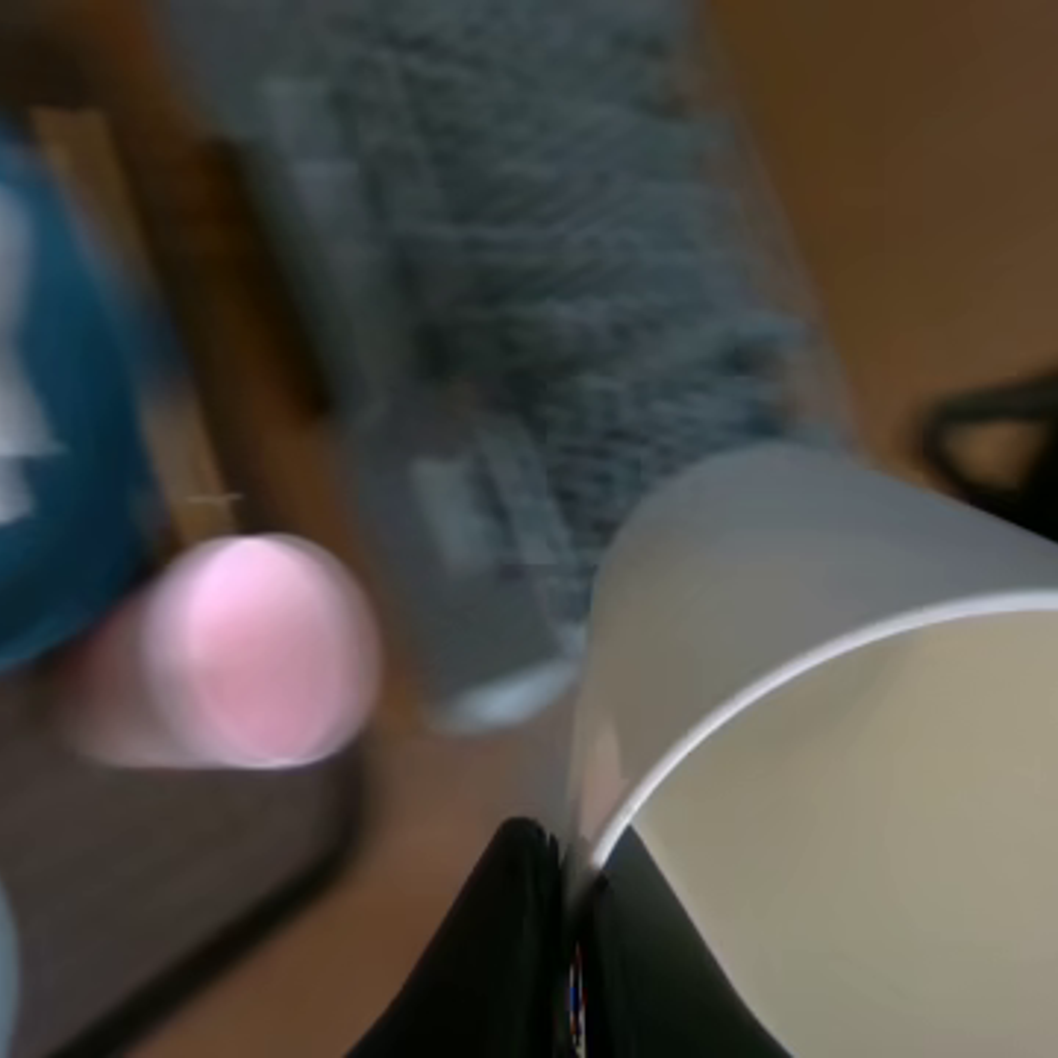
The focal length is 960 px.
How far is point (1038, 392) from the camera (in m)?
0.293
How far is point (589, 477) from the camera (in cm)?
60.6
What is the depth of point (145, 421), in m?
0.343
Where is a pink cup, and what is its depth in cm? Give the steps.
Location: (224, 677)
Opposite edges: (218, 542), (218, 765)
Apparent span = 765 - 542 = 223 px
Real span: about 7.0 cm
Distance from the camera = focal length * real span / apparent span = 960 * 7.0 / 223 = 30.1 cm
